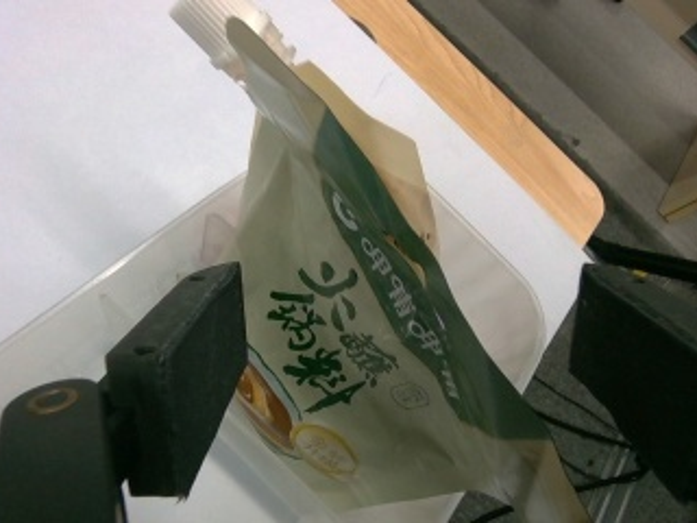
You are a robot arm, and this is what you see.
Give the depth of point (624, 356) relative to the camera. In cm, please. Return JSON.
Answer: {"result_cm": 8.2}
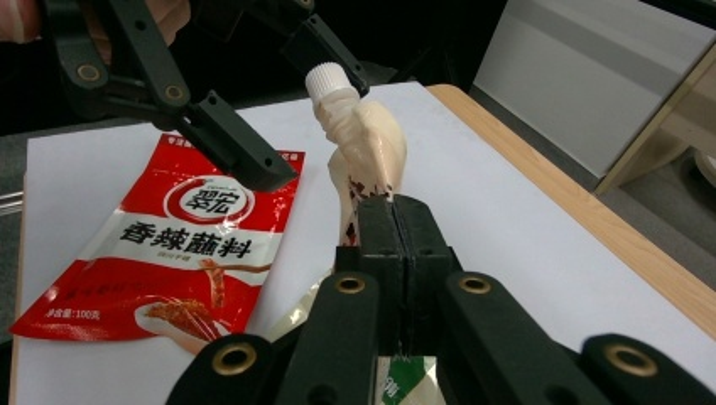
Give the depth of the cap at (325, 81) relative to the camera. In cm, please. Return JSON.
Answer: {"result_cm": 12.4}
